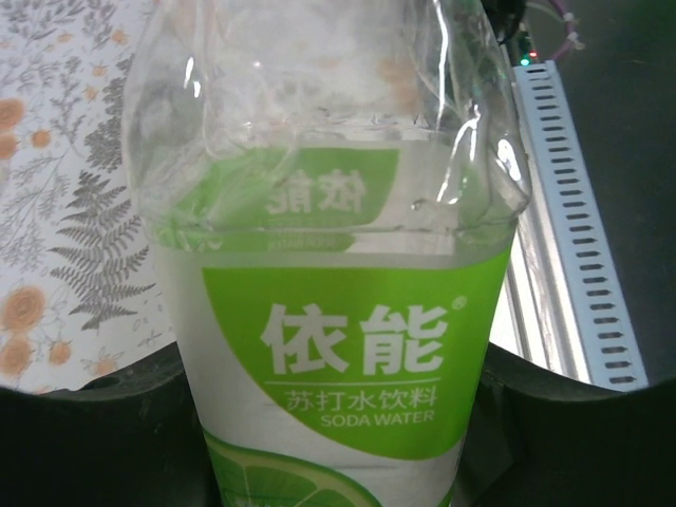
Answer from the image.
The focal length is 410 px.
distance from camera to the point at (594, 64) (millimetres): 393
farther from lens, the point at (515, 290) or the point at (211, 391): point at (515, 290)
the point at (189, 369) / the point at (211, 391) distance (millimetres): 6
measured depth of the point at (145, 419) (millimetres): 60
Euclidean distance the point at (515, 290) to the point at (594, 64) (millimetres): 243
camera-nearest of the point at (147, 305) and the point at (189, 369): point at (189, 369)
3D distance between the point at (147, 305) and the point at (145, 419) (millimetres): 321
